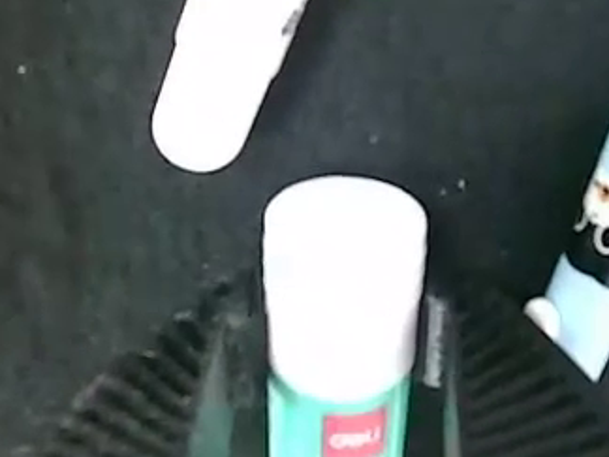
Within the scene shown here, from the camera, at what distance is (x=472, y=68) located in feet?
0.349

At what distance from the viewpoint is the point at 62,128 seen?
0.118m

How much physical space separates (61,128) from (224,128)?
0.024 m

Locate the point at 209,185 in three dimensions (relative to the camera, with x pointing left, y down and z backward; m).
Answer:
(0.013, -0.006, -0.121)

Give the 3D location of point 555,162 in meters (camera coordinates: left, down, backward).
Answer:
(-0.034, -0.009, -0.113)

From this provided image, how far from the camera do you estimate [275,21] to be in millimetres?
104

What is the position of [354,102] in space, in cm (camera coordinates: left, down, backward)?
(-0.7, -1.7, -11.1)

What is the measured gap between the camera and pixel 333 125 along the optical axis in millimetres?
113

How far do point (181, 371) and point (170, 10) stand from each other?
0.046m

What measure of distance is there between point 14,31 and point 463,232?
0.066 m

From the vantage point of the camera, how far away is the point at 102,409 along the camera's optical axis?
0.103 metres

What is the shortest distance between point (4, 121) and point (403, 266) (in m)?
0.058

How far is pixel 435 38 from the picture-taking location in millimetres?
105

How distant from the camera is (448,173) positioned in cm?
11.5

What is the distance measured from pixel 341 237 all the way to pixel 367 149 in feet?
0.041

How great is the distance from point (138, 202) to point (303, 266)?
0.026 metres

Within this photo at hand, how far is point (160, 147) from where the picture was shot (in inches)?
4.57

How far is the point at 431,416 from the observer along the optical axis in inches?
5.53
